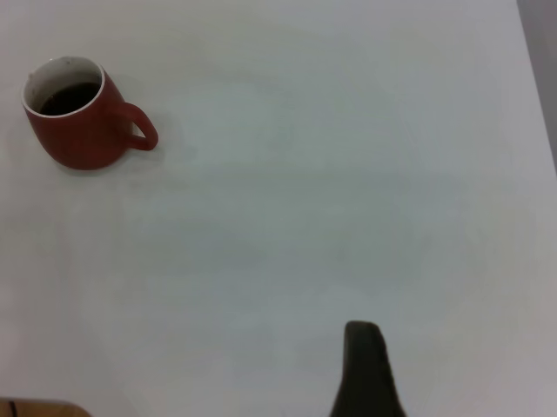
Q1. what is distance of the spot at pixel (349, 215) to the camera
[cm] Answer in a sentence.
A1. The z-distance from the camera to the spot at pixel (349, 215) is 53.9 centimetres.

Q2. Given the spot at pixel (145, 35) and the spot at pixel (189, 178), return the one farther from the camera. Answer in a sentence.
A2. Of the spot at pixel (145, 35) and the spot at pixel (189, 178), the camera is farther from the spot at pixel (145, 35).

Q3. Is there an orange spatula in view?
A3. no

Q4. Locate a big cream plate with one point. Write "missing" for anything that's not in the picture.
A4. missing

